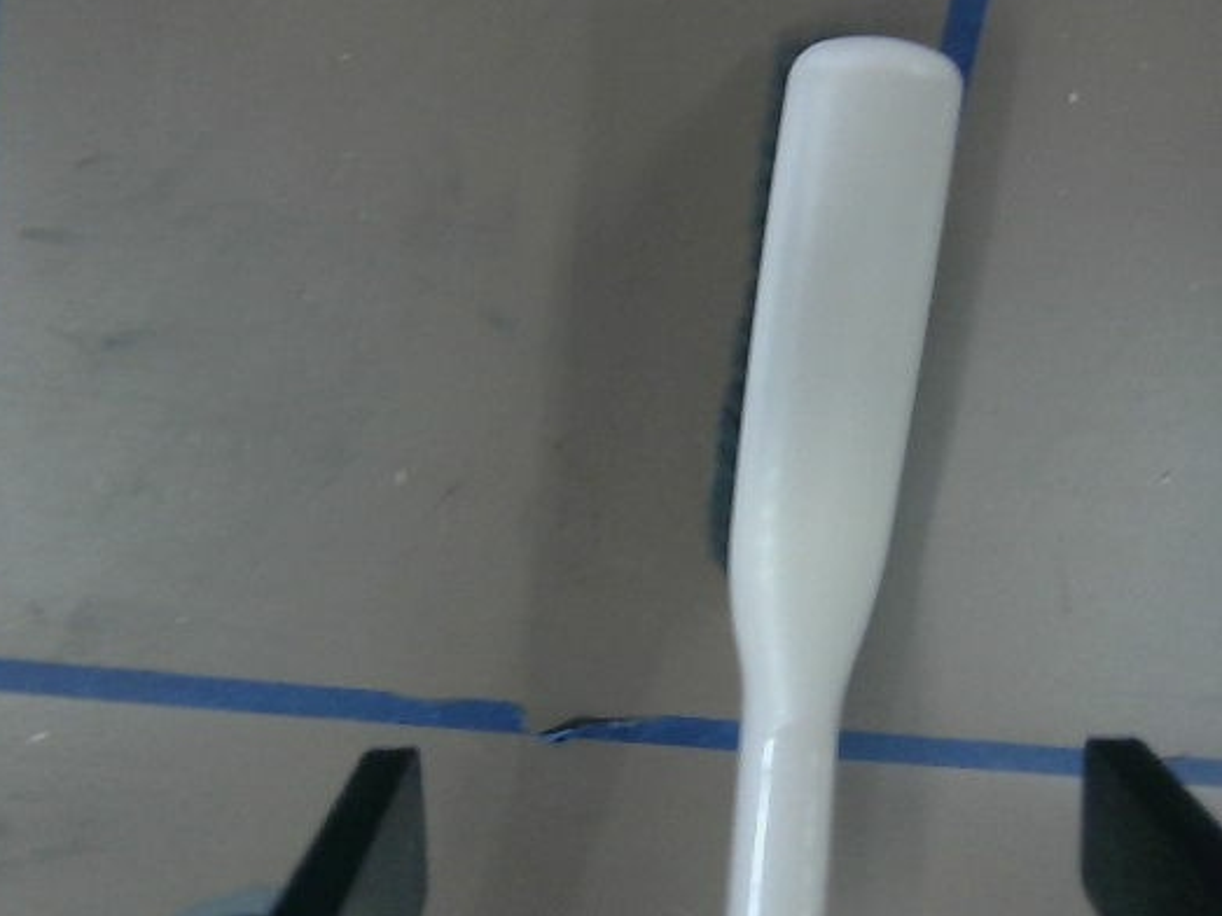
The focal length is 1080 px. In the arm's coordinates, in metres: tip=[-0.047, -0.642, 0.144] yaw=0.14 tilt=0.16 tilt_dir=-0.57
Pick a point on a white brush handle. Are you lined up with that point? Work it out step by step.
White brush handle: pixel (872, 103)
Going straight down, the gripper lands at: (646, 484)
Offset right in the image ≈ 0.048 m
Offset up in the image ≈ 0.100 m
Image right, in the arm's axes = (cos(yaw), sin(yaw)) = (cos(0.14), sin(0.14)) = (0.990, 0.140)
Image up, in the arm's axes = (-sin(yaw), cos(yaw)) = (-0.140, 0.990)
Move = offset right × image right + offset up × image up = 0.048 × (0.990, 0.140) + 0.100 × (-0.140, 0.990) = (0.034, 0.106) m
New position = tip + move = (-0.047, -0.642) + (0.034, 0.106) = (-0.013, -0.536) m
Distance to move = √(0.034² + 0.106²) = 0.111 m
Lined up (within 0.02 m)? 0.111 ≥ 0.02, so no
